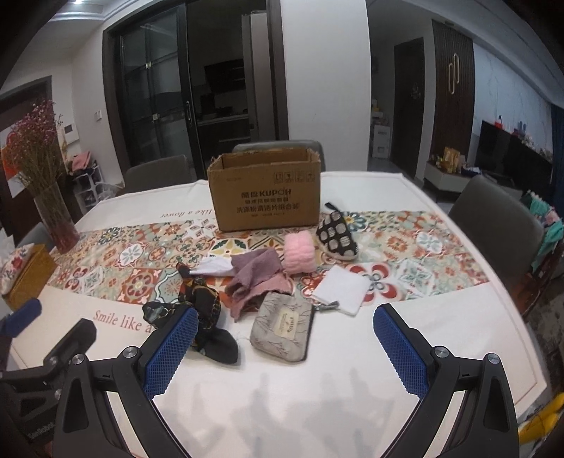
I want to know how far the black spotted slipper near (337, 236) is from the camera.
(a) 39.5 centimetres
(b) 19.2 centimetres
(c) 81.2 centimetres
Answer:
(a) 39.5 centimetres
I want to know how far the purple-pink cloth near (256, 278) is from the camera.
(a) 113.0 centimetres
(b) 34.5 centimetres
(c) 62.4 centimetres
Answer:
(b) 34.5 centimetres
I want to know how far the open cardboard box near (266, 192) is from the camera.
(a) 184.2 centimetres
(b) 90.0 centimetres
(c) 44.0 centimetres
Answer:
(c) 44.0 centimetres
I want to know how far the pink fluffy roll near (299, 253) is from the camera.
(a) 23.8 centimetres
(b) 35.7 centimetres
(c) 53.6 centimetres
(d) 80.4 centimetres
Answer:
(b) 35.7 centimetres
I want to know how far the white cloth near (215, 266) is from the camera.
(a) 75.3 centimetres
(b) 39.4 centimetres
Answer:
(b) 39.4 centimetres
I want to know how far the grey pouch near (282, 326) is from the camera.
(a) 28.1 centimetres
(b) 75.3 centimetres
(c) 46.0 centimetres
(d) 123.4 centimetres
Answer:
(a) 28.1 centimetres
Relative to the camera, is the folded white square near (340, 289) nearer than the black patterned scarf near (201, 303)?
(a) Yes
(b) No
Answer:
(b) No
